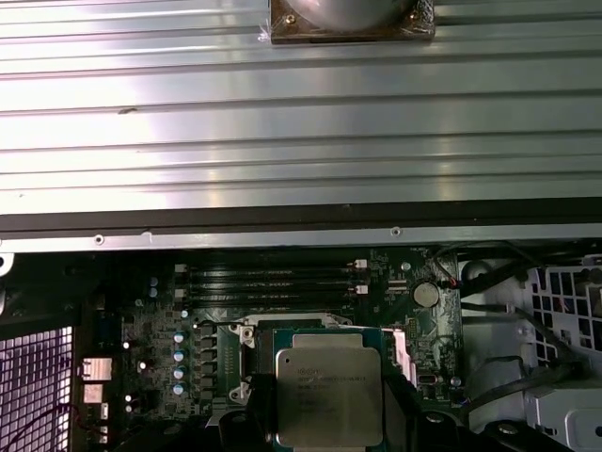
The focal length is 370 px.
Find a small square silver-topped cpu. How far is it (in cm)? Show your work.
Position in the image: (329, 374)
Endpoints: (278, 391), (381, 390)
Apparent size = sqrt((381 - 278)^2 + (391 - 390)^2) = 103 px
True size ≈ 4.0 cm
Depth = focal length * true size / apparent size = 370 * 4.0 / 103 = 14.4 cm
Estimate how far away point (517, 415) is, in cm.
30.9
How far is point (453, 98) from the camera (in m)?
0.35
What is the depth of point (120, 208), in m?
0.36
